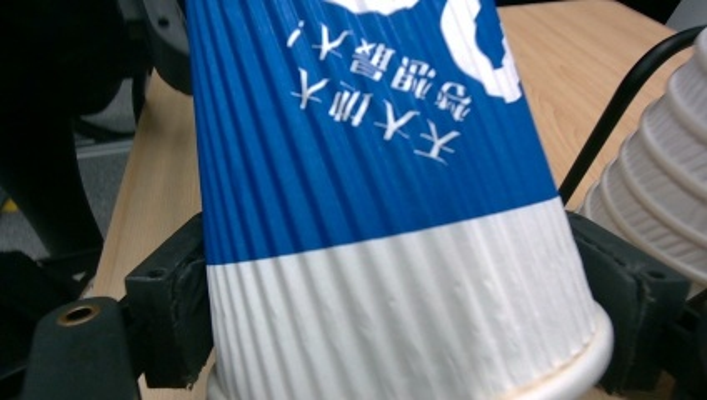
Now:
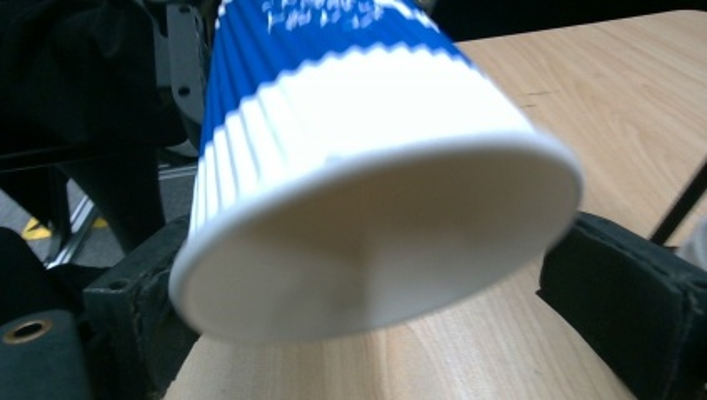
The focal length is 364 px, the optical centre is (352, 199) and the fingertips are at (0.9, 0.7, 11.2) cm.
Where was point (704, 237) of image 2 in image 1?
[592, 199]
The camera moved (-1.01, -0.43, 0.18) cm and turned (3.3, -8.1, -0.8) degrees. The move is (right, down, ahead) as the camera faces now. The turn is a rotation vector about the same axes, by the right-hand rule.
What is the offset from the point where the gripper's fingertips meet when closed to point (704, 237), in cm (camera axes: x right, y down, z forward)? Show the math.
Same point in image 1: (592, 199)
Lens distortion: small
Corrected for the turn = (592, 199) rotated by (-3.3, 8.1, 0.8) degrees = (674, 225)
Parallax in x = 674 − 704 = -30 px
Pixels from centre = 674 − 352 = 322 px
Depth = (focal length × move right − pixels from centre × move ahead) / parallax = (364 × (-1.01) − 322 × 0.18) / (-30) = (-367.64 − 57.96) / (-30) = -425.6 / (-30) = 14.2 cm
Right of the camera ≈ 13.9 cm
Down from the camera ≈ 1.5 cm
From the fingertips = (right, down, depth) − fingertips = (13.9, 1.5, 14.2) − (0.9, 0.7, 11.2) = (13.0, 0.8, 3.0) cm
Would the fingertips close on that exact spot? no
